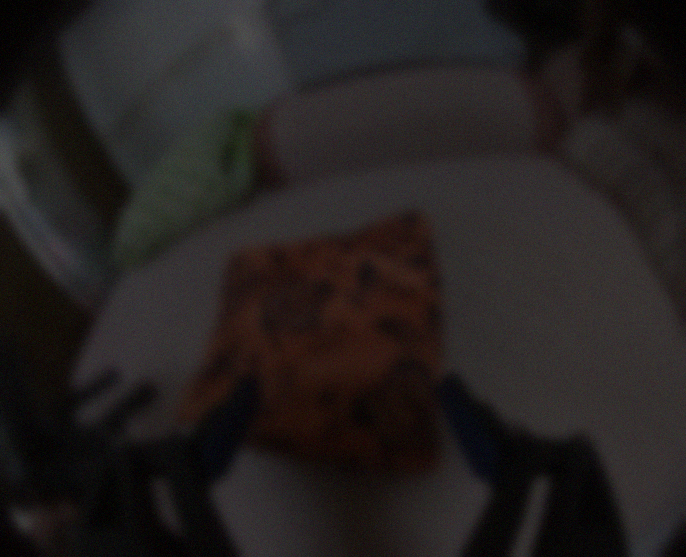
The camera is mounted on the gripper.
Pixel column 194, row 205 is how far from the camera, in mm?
Roughly 548 mm.
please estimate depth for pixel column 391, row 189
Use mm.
Roughly 439 mm.
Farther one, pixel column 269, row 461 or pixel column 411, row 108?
Pixel column 411, row 108.
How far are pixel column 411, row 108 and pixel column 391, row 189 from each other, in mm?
Roughly 232 mm.
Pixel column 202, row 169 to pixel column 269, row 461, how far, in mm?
Roughly 620 mm.
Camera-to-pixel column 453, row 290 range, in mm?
Roughly 258 mm.
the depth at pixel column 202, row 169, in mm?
Roughly 514 mm.
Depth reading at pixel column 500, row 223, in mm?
Roughly 308 mm.
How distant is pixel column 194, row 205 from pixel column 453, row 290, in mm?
Roughly 605 mm.
